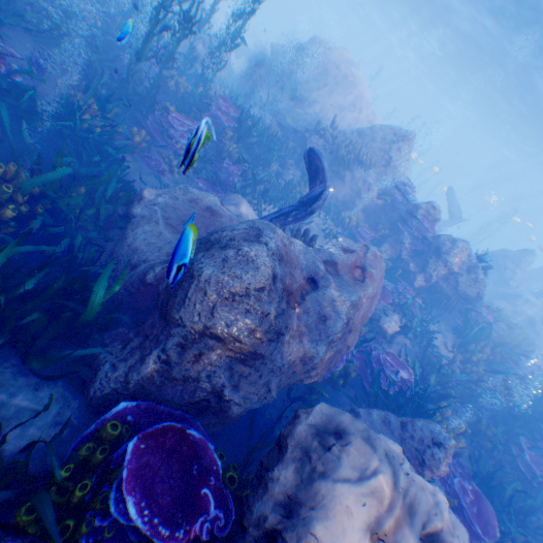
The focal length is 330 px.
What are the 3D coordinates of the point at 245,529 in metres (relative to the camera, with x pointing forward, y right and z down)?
(2.95, -0.23, 2.30)

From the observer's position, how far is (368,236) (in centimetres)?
1194

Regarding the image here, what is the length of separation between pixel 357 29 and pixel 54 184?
7365 cm

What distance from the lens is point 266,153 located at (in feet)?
41.1

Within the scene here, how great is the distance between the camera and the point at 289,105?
2002cm

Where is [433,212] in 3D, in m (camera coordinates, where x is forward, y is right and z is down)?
(11.77, 5.81, -2.13)

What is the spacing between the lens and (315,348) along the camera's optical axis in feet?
17.9

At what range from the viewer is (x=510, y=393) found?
399 inches

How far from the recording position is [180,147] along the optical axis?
31.6ft

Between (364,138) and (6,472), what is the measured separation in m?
15.0

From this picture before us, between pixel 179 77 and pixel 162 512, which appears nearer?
pixel 162 512

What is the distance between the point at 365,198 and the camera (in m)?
12.7

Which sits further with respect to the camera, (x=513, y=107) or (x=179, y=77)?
(x=513, y=107)

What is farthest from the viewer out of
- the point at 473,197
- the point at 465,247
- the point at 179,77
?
the point at 473,197

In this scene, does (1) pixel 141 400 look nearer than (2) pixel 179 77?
Yes

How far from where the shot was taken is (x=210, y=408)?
435 cm

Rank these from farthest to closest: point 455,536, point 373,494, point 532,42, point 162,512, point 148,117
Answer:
point 532,42 > point 148,117 > point 455,536 > point 373,494 > point 162,512

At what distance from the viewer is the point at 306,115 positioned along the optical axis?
60.3ft

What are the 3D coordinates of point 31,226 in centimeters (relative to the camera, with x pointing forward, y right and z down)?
(501, -359, -67)

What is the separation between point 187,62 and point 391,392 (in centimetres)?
1492

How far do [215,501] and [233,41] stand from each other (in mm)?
12993

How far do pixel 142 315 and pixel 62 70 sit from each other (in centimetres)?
696

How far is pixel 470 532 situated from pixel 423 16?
37.8 metres
